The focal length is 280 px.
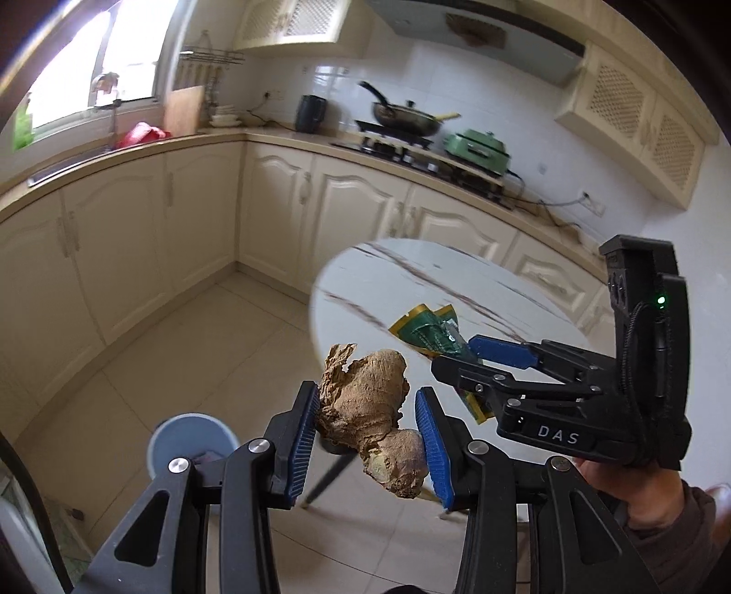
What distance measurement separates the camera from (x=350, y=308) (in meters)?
0.402

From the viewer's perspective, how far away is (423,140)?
968 mm

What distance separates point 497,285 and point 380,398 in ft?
1.875

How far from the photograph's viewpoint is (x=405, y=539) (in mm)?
743

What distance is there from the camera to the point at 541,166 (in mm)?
1110

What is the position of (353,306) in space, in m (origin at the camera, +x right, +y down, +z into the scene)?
(-0.017, -0.022, 0.406)

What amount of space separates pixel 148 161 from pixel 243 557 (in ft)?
3.626

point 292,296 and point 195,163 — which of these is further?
point 292,296

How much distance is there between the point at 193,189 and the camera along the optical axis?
3.048 feet

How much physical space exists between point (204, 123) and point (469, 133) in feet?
4.579

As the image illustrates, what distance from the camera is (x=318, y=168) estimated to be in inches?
40.56

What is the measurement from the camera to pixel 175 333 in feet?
3.667

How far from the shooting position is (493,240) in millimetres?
936

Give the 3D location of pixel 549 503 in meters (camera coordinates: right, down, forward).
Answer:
(0.049, 0.048, 0.055)

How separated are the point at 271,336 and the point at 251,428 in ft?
1.552

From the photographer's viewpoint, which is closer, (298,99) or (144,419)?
(144,419)

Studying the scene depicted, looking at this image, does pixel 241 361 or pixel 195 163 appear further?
pixel 241 361
